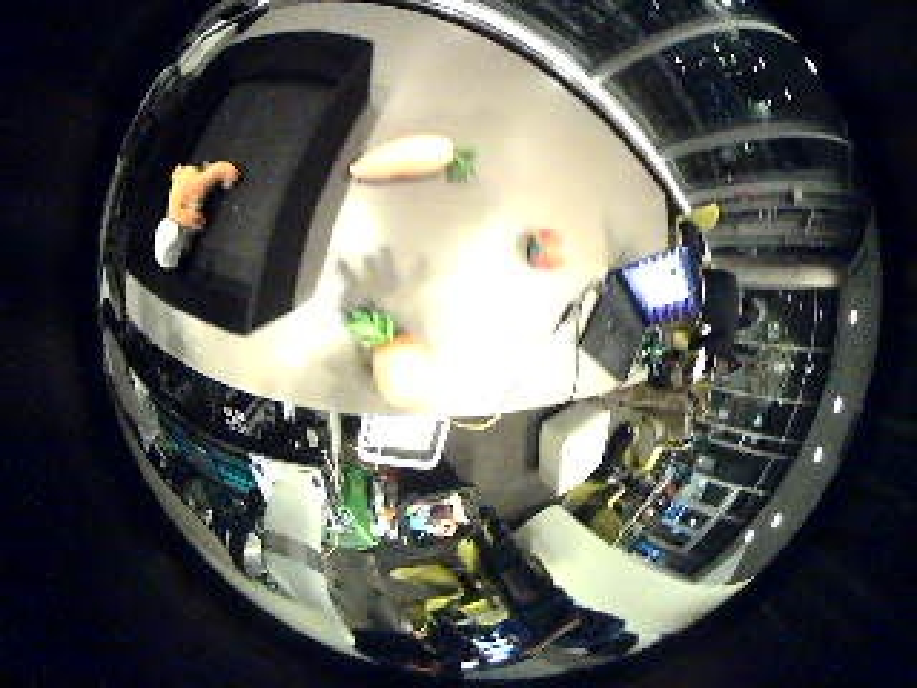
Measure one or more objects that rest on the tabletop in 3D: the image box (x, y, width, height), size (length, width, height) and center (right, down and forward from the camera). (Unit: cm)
orange carrot: [350, 135, 123, 46], [20.1, 6.5, 5.7], [-7.7, -27.8, 25.8] cm

